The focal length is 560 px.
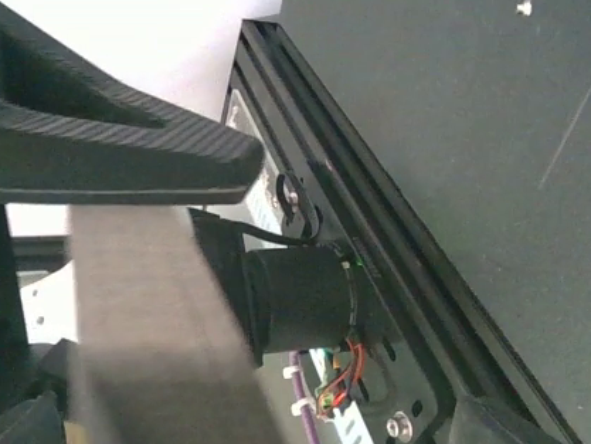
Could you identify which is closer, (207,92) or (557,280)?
(557,280)

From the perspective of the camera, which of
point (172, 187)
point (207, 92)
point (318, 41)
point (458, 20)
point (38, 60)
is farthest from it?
point (207, 92)

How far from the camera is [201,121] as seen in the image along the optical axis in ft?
0.28

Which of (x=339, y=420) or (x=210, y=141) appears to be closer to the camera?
(x=210, y=141)

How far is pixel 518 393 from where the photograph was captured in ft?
0.79

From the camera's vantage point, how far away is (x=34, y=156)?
7.0cm

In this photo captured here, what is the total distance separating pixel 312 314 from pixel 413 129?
0.11m

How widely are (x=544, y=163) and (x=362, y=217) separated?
4.98 inches

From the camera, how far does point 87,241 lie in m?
0.06

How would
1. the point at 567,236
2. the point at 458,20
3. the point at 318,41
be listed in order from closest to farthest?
1. the point at 567,236
2. the point at 458,20
3. the point at 318,41

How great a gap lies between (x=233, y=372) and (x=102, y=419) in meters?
0.01

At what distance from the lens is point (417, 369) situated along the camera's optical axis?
281 mm

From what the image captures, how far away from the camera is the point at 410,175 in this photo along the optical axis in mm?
305

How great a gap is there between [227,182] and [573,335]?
0.608 ft

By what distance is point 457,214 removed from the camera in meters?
0.27

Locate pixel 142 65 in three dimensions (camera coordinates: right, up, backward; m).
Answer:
(-0.150, 0.153, -0.534)

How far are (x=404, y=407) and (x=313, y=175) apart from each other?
16.4 centimetres

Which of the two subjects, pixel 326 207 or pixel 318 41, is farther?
pixel 318 41

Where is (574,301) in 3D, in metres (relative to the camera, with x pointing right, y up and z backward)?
(0.103, -0.030, -0.214)

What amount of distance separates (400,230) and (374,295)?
3.9 centimetres

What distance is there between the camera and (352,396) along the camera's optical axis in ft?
1.13

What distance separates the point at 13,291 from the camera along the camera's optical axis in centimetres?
13.2

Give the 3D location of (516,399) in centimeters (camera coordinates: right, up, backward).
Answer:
(9.3, -7.5, -24.2)
